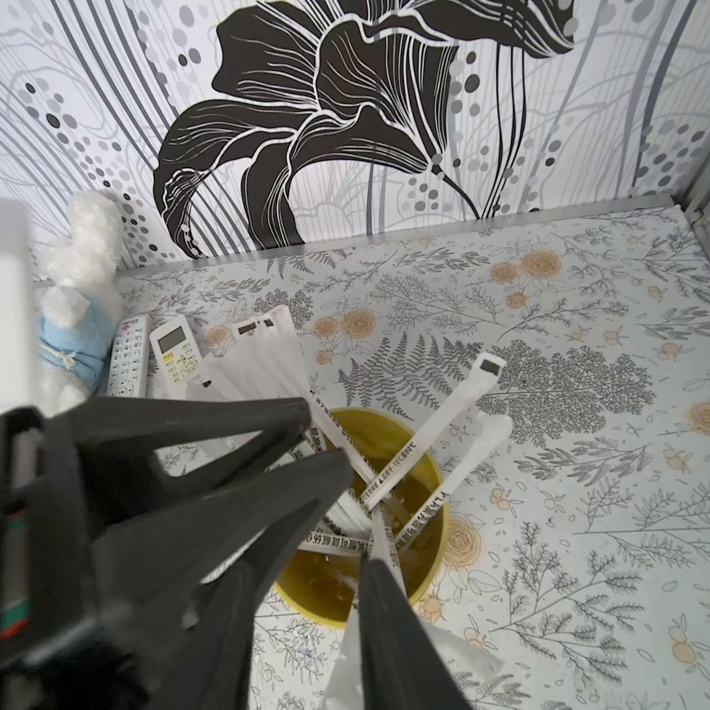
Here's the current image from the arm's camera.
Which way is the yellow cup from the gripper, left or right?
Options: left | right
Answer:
right
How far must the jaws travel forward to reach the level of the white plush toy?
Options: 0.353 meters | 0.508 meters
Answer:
0.353 meters
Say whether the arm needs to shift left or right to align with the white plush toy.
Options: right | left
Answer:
left
